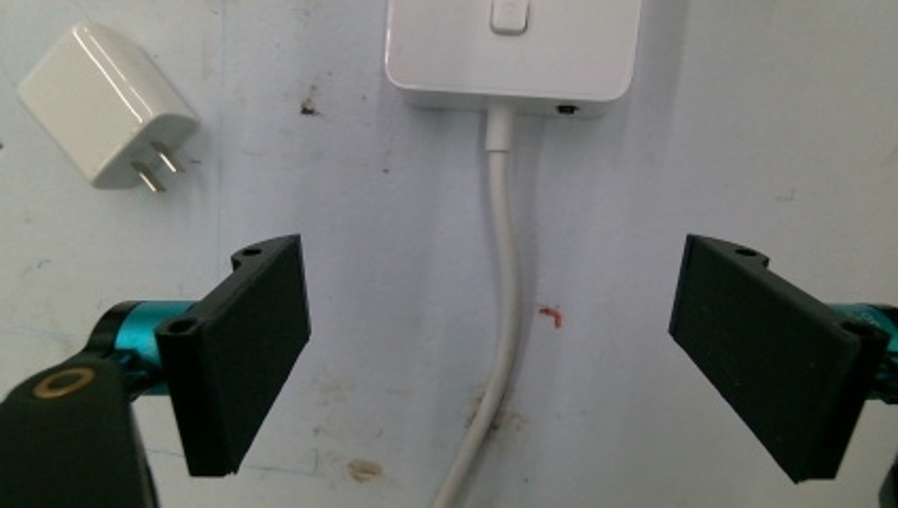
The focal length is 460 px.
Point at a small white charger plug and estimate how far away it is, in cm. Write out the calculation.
Pixel: (109, 109)
Edge pixels: (64, 153), (160, 70)
Span in pixels = √((160 − 64)² + (153 − 70)²) = 127 px
Physical span ≈ 5.1 cm
Distance from the camera = focal length × physical span ÷ span in pixels = 460 × 5.1 ÷ 127 = 18.5 cm
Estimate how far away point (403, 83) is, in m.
0.163
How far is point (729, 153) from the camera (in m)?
0.179
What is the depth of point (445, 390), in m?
0.203
